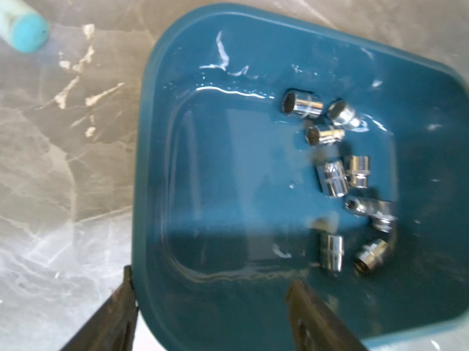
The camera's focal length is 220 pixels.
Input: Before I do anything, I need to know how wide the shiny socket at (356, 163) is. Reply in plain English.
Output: It measures about 22 mm.
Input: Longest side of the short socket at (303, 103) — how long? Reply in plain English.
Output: I'd say 34 mm.
